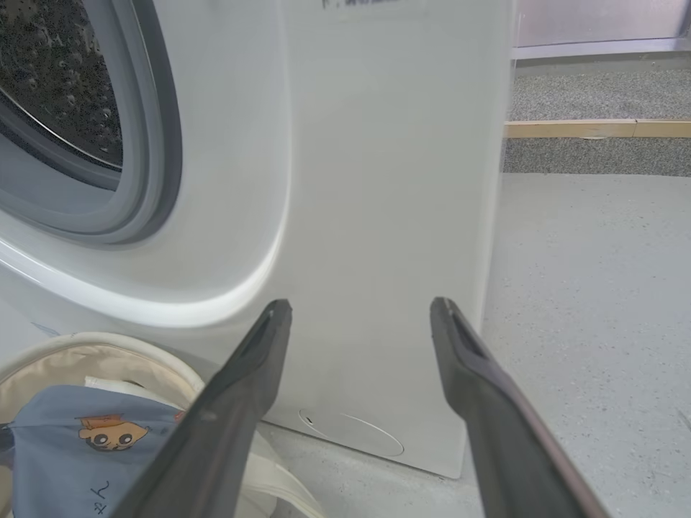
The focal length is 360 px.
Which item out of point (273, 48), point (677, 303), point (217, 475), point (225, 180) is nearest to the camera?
point (217, 475)

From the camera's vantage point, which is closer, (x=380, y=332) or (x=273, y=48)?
(x=273, y=48)

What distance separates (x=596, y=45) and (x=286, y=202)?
1.046 metres

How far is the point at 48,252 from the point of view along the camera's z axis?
34.6cm

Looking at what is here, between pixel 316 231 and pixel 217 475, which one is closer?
pixel 217 475

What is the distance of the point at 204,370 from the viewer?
34.9 cm

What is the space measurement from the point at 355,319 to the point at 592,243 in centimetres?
57.6

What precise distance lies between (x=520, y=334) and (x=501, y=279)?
0.347ft

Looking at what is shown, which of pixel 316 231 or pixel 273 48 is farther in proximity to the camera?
pixel 316 231

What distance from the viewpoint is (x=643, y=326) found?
1.519 feet

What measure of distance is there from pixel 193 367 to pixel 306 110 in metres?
0.315

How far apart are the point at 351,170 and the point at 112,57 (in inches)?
4.71

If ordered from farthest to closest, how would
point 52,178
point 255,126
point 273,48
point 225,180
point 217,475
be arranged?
1. point 52,178
2. point 225,180
3. point 255,126
4. point 273,48
5. point 217,475

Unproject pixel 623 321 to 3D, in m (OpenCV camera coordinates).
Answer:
(0.389, 0.088, 0.474)

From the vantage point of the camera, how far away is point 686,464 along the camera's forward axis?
0.342 m

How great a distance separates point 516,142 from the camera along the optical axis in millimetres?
720

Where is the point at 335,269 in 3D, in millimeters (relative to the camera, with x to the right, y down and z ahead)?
(-5, 5, 175)

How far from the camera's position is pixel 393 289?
0.170m

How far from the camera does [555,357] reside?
18.12 inches

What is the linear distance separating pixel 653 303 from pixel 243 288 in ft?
1.864

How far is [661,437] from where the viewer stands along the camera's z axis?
0.365m

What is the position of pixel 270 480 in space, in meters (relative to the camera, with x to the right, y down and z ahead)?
(-0.054, 0.159, 0.254)

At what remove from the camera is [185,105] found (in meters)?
0.163
